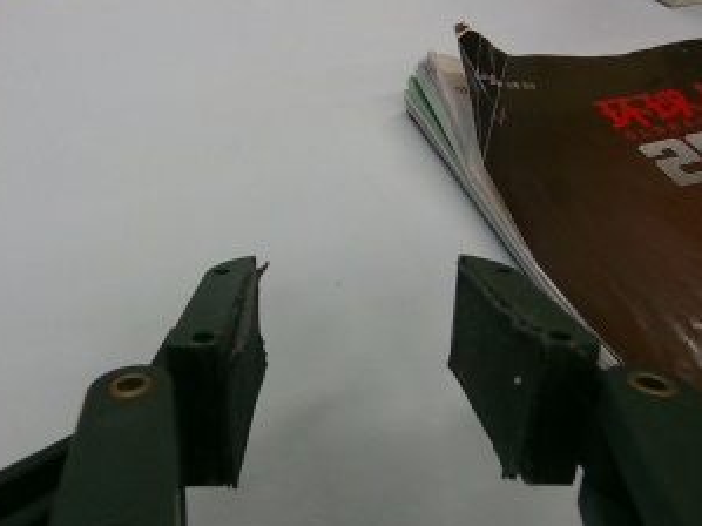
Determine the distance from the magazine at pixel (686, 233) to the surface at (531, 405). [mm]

around 122mm

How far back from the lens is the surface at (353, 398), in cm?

around 12.8cm

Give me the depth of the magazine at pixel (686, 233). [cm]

around 16.4cm

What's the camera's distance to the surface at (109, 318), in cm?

around 14.1cm

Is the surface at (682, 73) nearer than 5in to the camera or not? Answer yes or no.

no

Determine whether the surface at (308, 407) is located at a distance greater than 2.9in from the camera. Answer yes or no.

yes

